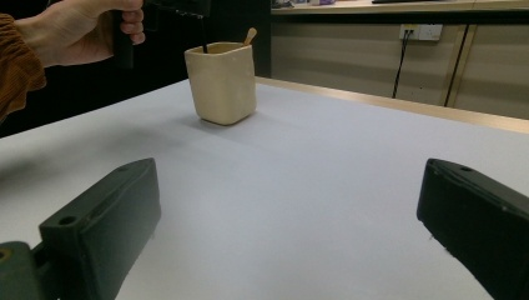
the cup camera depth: 37.8 centimetres.
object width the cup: 10.0 centimetres.
